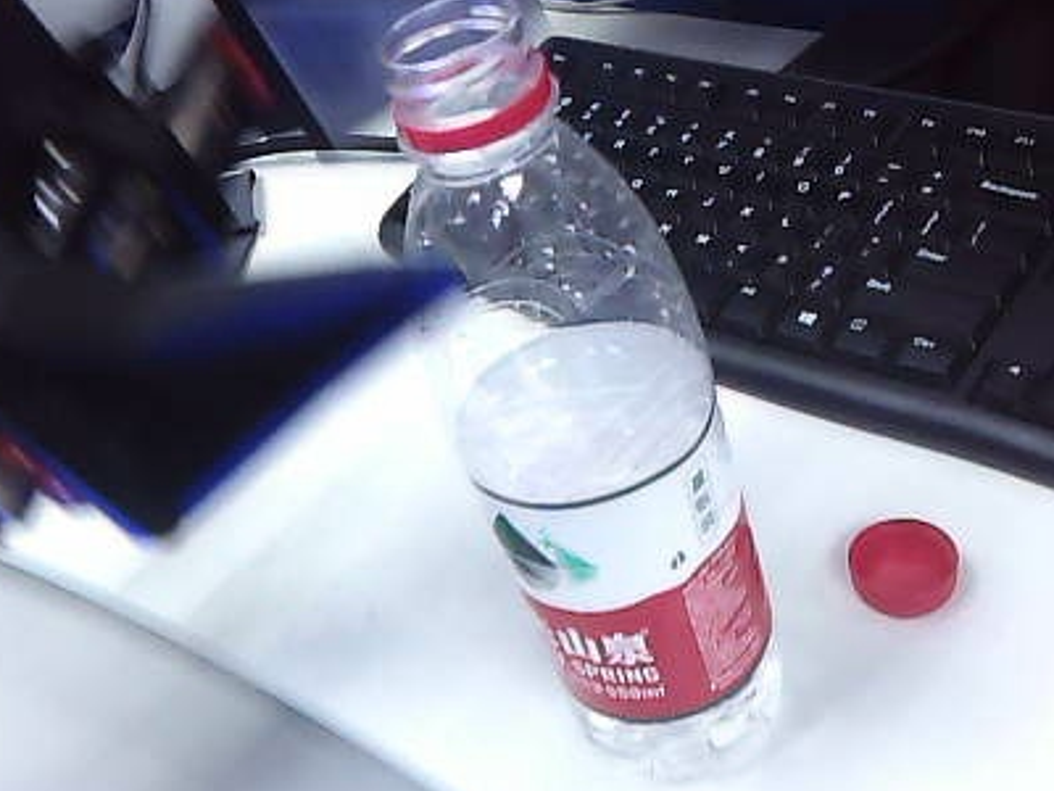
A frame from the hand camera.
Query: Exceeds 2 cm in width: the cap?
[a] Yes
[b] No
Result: a
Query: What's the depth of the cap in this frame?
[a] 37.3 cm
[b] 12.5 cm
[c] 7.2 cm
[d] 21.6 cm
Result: a
